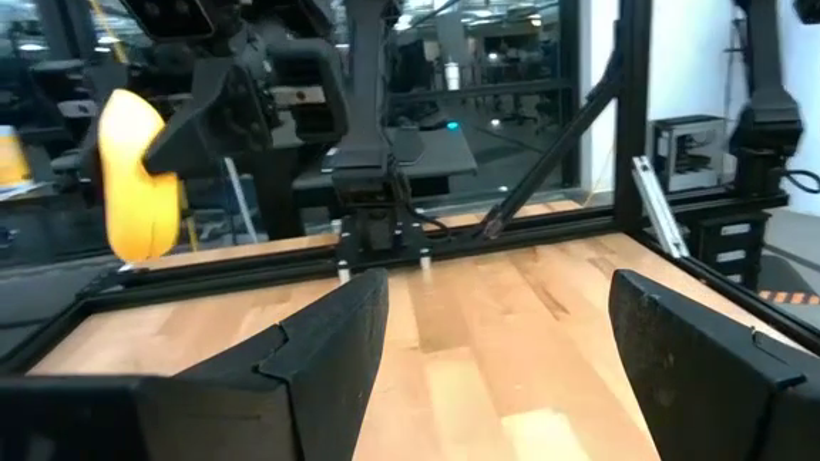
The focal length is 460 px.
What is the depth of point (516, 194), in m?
0.63
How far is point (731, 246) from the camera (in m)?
0.70
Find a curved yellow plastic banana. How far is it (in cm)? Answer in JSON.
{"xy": [140, 195], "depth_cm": 23.5}
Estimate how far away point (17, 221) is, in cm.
279.6
